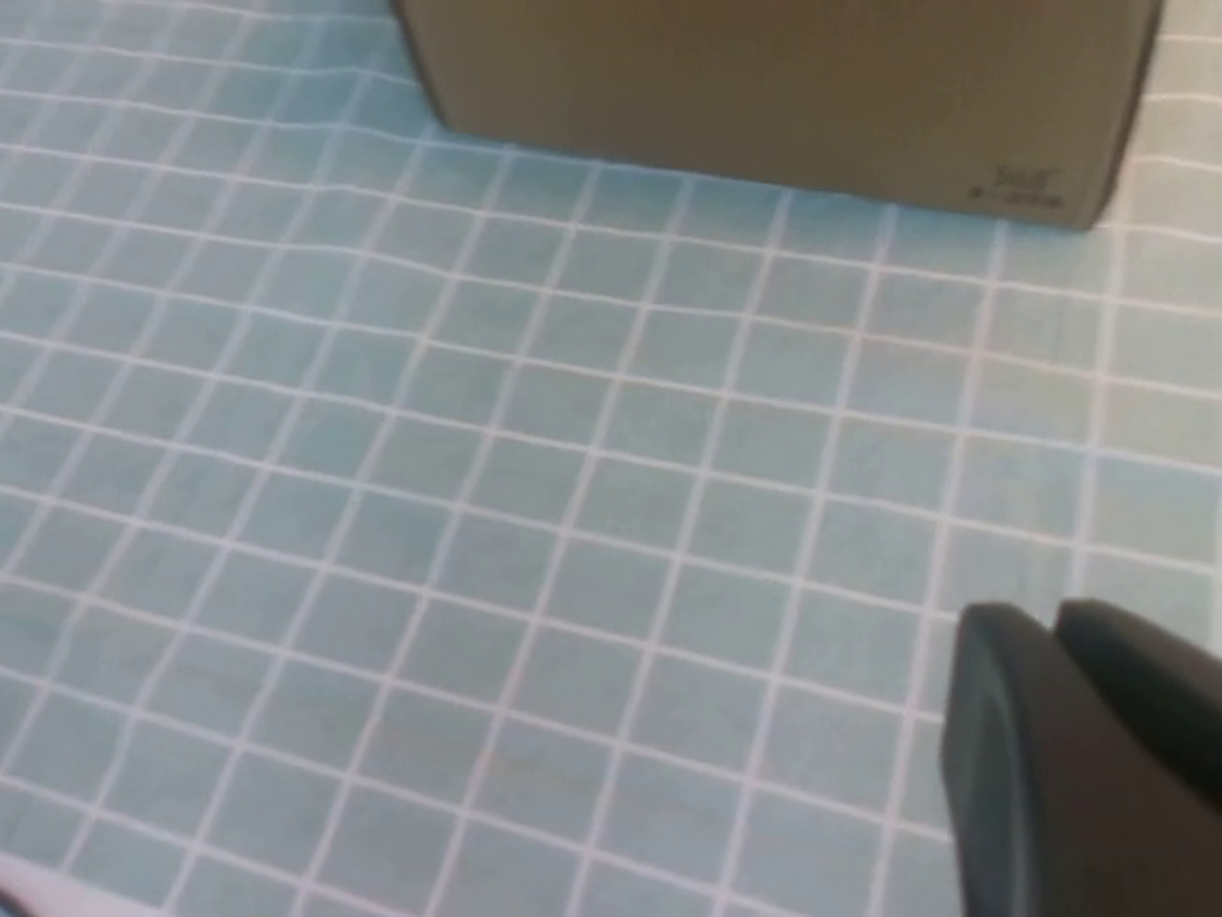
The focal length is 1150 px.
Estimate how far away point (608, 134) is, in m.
0.56
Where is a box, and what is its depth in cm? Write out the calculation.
Location: (764, 79)
Edge pixels: (438, 115), (1135, 115)
Span in pixels = 1135 − 438 = 697 px
Real span ≈ 32.3 cm
Distance = focal length × real span / span in pixels = 1150 × 32.3 / 697 = 53.3 cm
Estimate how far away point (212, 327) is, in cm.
56.5
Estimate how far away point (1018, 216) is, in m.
0.51
